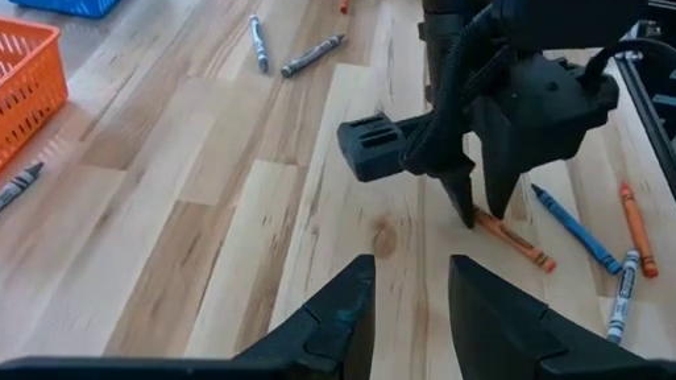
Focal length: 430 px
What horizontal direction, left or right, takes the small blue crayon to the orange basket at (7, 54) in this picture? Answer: left
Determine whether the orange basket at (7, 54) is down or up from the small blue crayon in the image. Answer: up
